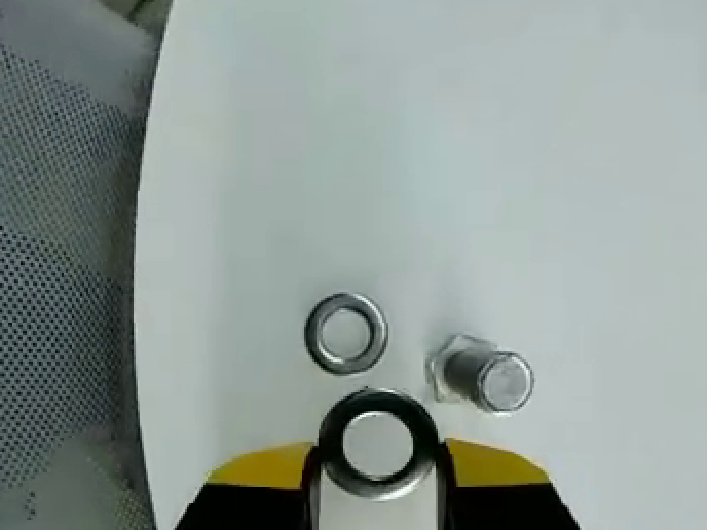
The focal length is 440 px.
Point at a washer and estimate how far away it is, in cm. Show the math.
Pixel: (342, 303)
Endpoints: (316, 363), (376, 304)
Apparent size = √((376 - 316)² + (363 - 304)²) = 84 px
Real size ≈ 3.7 cm
Depth = focal length · real size / apparent size = 440 · 3.7 / 84 = 19.4 cm
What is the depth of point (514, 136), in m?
0.207
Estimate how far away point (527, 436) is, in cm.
17.8
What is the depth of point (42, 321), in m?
0.174
